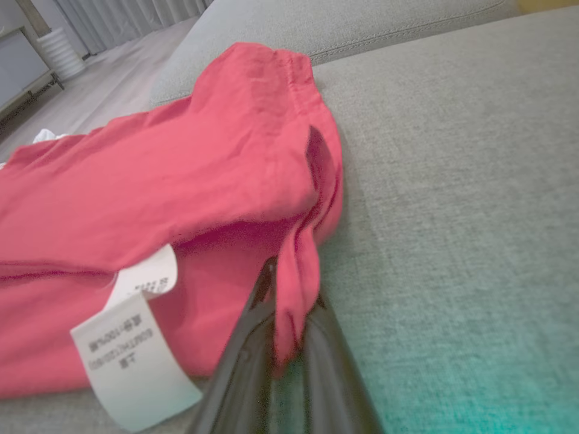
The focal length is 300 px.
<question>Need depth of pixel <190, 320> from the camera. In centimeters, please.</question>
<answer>8.9cm</answer>
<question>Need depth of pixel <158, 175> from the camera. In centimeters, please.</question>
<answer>15.9cm</answer>
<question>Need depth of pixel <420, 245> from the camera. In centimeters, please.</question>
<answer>9.5cm</answer>
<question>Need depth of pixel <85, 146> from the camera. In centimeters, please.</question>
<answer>22.3cm</answer>
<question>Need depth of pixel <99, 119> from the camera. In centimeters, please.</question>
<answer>155.3cm</answer>
